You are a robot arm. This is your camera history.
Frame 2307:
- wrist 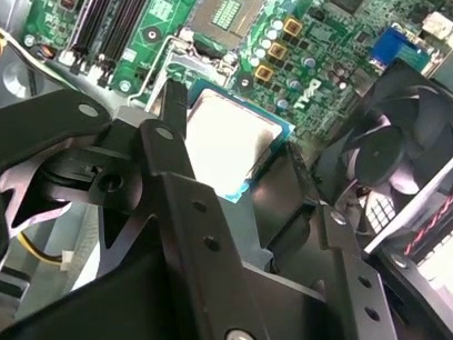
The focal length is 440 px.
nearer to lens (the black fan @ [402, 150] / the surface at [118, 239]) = surface at [118, 239]
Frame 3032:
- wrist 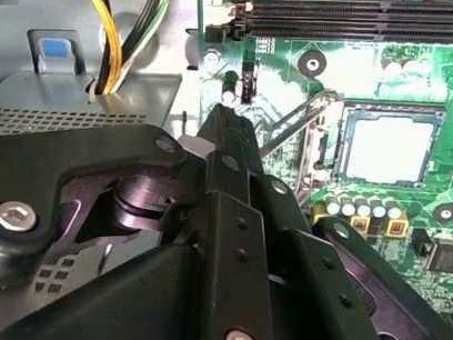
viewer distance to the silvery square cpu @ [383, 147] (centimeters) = 20.4
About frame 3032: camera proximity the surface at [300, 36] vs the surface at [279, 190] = surface at [279, 190]
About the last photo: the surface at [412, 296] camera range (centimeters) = 10.9
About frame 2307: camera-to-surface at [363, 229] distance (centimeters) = 24.2
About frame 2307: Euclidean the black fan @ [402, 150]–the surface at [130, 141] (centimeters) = 17.0
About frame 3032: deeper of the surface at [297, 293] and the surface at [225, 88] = surface at [225, 88]
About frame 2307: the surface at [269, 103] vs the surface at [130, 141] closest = surface at [130, 141]
